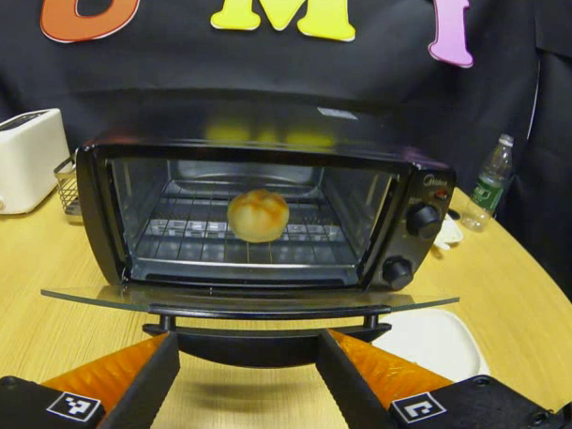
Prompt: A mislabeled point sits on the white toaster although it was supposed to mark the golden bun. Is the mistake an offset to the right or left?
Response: left

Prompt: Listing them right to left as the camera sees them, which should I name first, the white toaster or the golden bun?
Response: the golden bun

